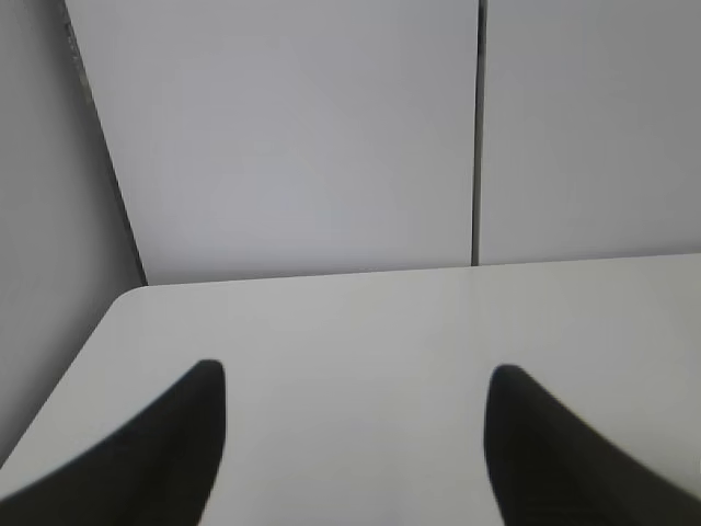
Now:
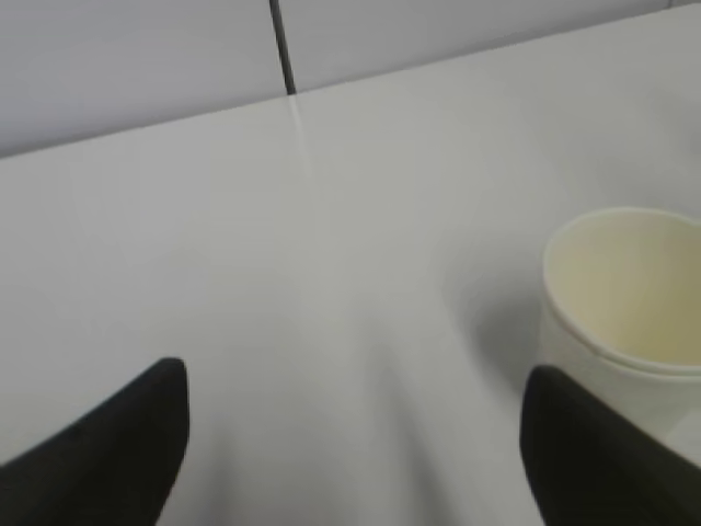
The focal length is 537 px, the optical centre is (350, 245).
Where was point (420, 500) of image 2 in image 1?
out of view
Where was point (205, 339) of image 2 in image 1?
[415, 461]
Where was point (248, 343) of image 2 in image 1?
[448, 472]
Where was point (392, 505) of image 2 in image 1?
out of view
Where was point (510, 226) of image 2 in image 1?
[671, 424]
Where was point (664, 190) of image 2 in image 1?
out of view
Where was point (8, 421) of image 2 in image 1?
[281, 488]
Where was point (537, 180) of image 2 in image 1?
[697, 387]
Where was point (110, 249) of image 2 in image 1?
[345, 375]
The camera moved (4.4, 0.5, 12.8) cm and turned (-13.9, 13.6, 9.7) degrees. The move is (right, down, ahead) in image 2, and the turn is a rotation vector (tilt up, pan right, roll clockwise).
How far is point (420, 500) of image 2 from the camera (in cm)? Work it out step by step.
In image 1: out of view, so can't triangulate
Estimated depth: about 21.4 cm
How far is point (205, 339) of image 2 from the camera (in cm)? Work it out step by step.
In image 1: (415, 461)
Lens distortion: small
With the camera's turn undone = (415, 461) rotated by (13.9, -13.6, -9.7) degrees = (309, 317)
Shift in x = 309 - 205 = 104 px
Pixels from centre = 309 - 350 = -41 px
Depth = (focal length * move right - pixels from centre * move ahead) / shift = (537 * 4.4 - (-41) * 12.8) / 104 = (2362.8 - (-524.8)) / 104 = 2887.6 / 104 = 27.8 cm
